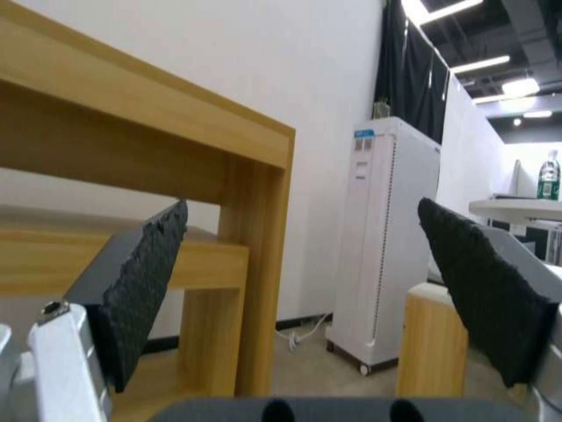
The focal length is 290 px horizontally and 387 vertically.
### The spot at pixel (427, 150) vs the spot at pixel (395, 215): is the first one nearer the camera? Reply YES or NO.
NO

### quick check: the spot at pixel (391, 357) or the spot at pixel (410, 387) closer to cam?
the spot at pixel (410, 387)

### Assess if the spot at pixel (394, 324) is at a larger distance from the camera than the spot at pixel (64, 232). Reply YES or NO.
YES

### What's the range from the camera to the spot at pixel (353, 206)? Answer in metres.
1.41 m

